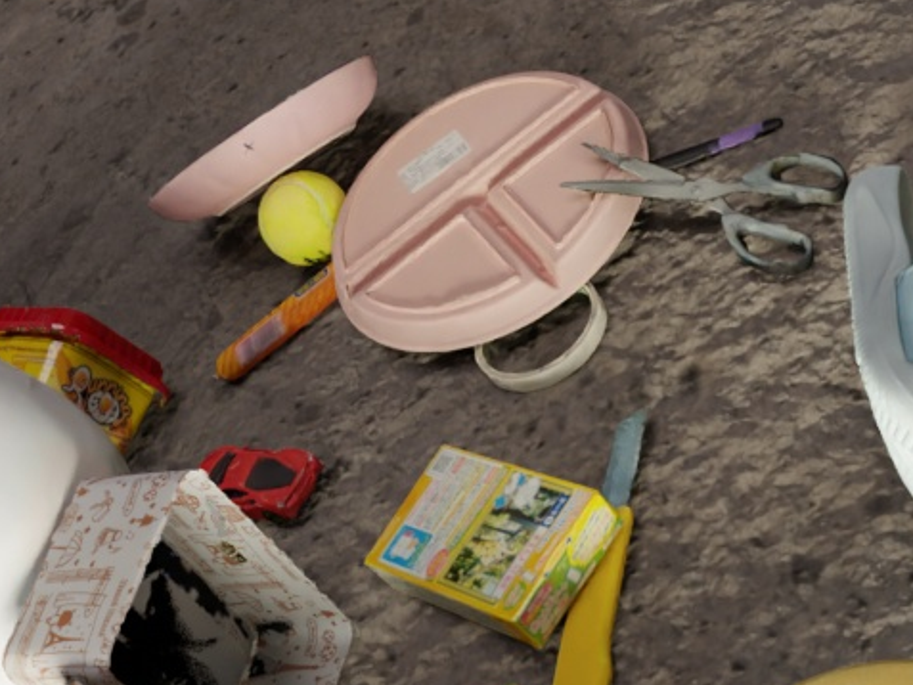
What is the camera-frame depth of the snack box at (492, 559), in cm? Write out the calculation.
Edge pixels: (405, 497), (589, 578)
Real size across the view ≈ 11.2 cm
Size in the image = sqrt((589 - 405)^2 + (578 - 497)^2) = 201 px
Focal length ≈ 1760 px
Distance = focal length * real size / size in the image = 1760 * 11.2 / 201 = 98.1 cm
